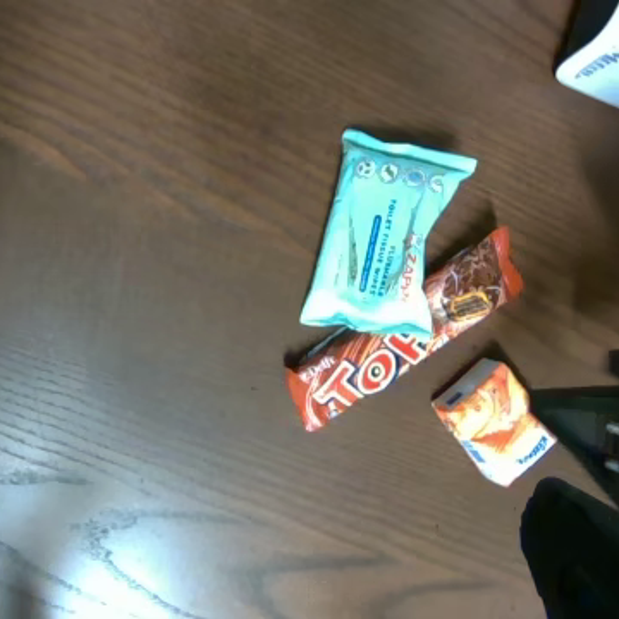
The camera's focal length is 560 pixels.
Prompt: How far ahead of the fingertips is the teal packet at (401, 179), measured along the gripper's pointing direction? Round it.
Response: 28 centimeters

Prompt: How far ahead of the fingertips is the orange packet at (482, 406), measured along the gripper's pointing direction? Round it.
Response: 24 centimeters

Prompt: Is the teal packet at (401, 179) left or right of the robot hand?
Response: Right

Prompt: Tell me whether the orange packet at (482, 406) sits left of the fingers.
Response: Nope

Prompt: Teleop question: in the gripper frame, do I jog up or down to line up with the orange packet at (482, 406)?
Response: Down

